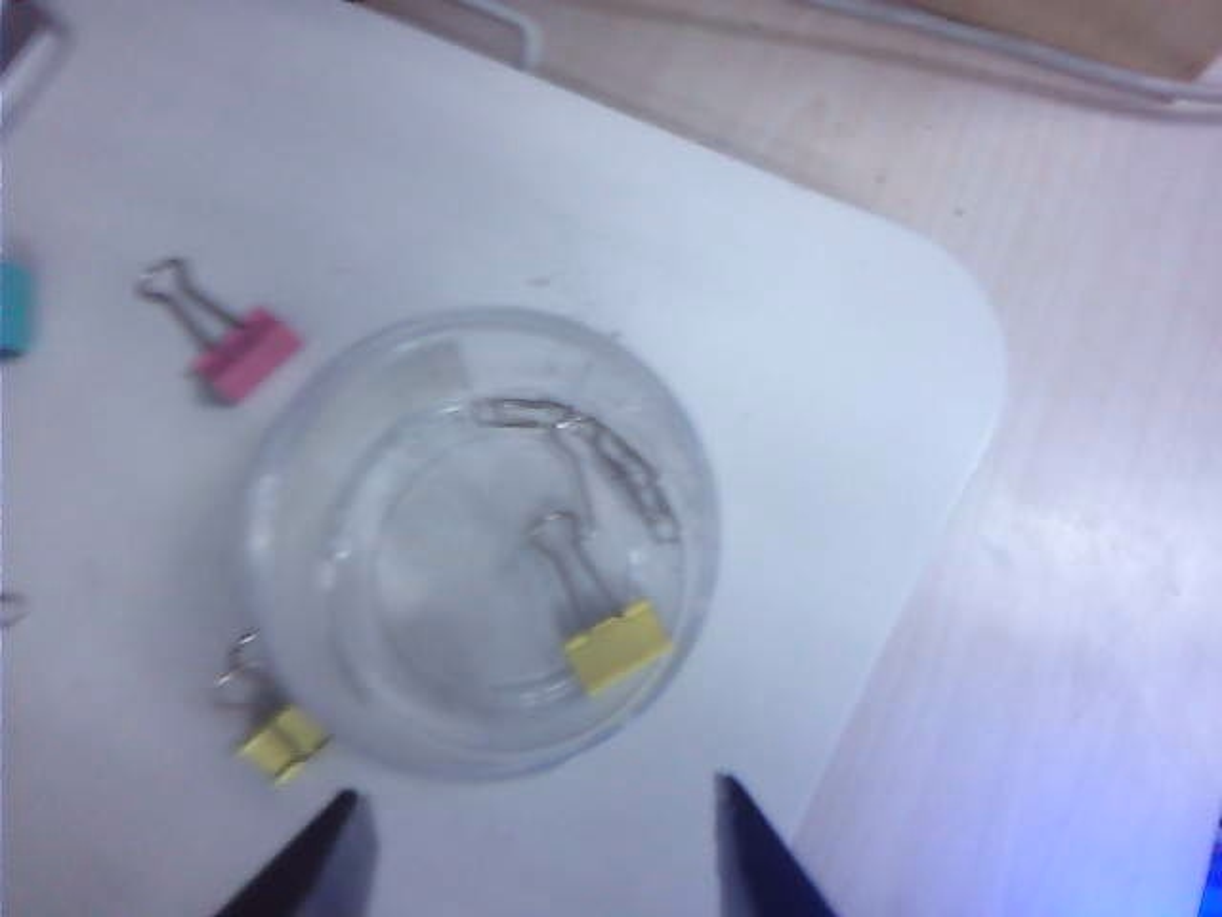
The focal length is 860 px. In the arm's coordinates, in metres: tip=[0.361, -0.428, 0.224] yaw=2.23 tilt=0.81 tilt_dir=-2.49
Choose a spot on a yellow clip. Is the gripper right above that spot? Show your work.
Yellow clip: at (615, 644)
Going straight down, the gripper lands at: (587, 766)
Offset right in the picture: about 0.007 m
Offset up in the picture: about 0.030 m
Picture right, in the arm's axes = (cos(yaw), sin(yaw)) = (cos(2.23), sin(2.23)) = (-0.612, 0.790)
Picture up, in the arm's axes = (-sin(yaw), cos(yaw)) = (-0.790, -0.612)
Move = offset right * picture right + offset up * picture up = 0.007 * (-0.612, 0.790) + 0.030 * (-0.790, -0.612) = (-0.028, -0.013) m
Target = tip + move = (0.361, -0.428) + (-0.028, -0.013) = (0.333, -0.441) m
Distance to move = sqrt((-0.028)^2 + (-0.013)^2) = 0.031 m
Lined up (within 0.02 m)? 0.031 >= 0.02, so no
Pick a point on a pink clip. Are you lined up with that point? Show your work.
Pink clip: at (241, 352)
Going straight down, the gripper lands at: (587, 766)
Offset right in the picture: about -0.098 m
Offset up in the picture: about 0.107 m
Picture right, in the arm's axes = (cos(yaw), sin(yaw)) = (cos(2.23), sin(2.23)) = (-0.612, 0.790)
Picture up, in the arm's axes = (-sin(yaw), cos(yaw)) = (-0.790, -0.612)
Move = offset right * picture right + offset up * picture up = -0.098 * (-0.612, 0.790) + 0.107 * (-0.790, -0.612) = (-0.025, -0.143) m
Target = tip + move = (0.361, -0.428) + (-0.025, -0.143) = (0.336, -0.571) m
Distance to move = sqrt((-0.025)^2 + (-0.143)^2) = 0.145 m
Lined up (within 0.02 m)? 0.145 >= 0.02, so no
